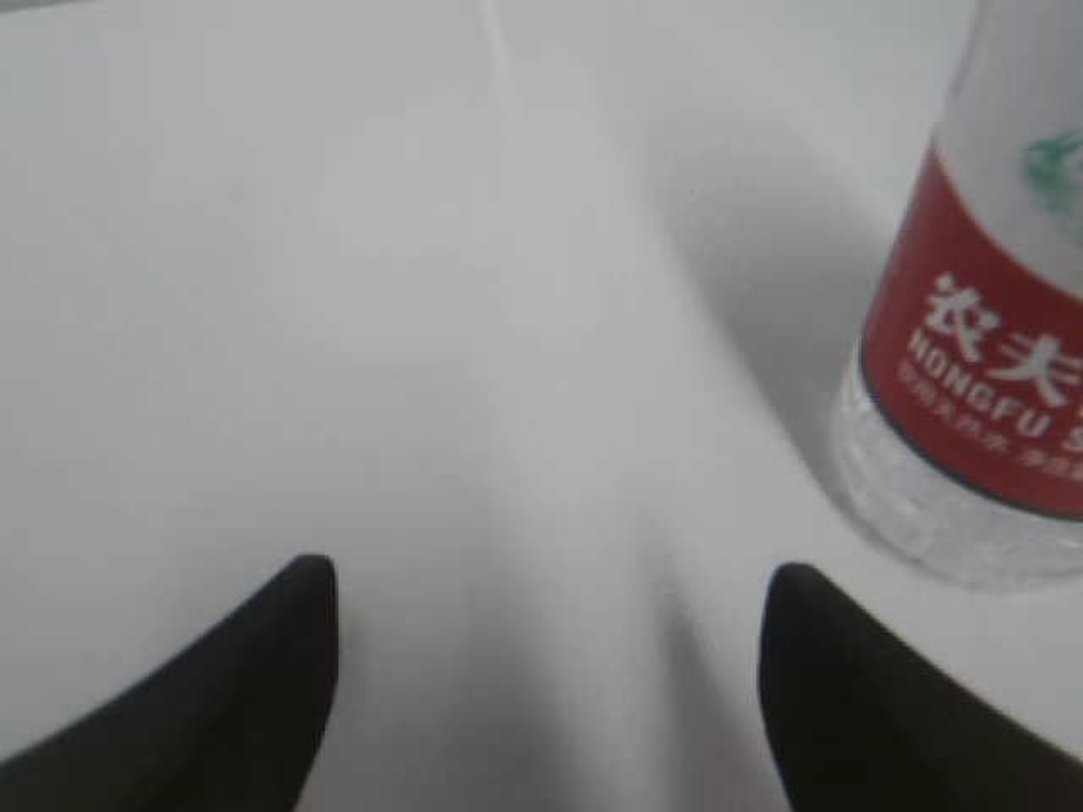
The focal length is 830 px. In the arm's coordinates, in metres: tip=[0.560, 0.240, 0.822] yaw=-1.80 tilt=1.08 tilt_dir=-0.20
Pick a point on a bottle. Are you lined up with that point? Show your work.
Bottle: pixel (956, 422)
Spot straight below the gripper: (568, 719)
Error right in the image: about 0.066 m
Error up in the image: about 0.030 m
Image right, in the arm's axes = (cos(yaw), sin(yaw)) = (cos(-1.80), sin(-1.80)) = (-0.227, -0.974)
Image up, in the arm's axes = (-sin(yaw), cos(yaw)) = (0.974, -0.227)
Move = error right * image right + error up * image up = 0.066 * (-0.227, -0.974) + 0.030 * (0.974, -0.227) = (0.014, -0.071) m
New position = tip + move = (0.560, 0.240) + (0.014, -0.071) = (0.574, 0.169) m
Distance to move = sqrt(0.014^2 + (-0.071)^2) = 0.072 m
Lined up (within 0.02 m)? 0.072 >= 0.02, so no
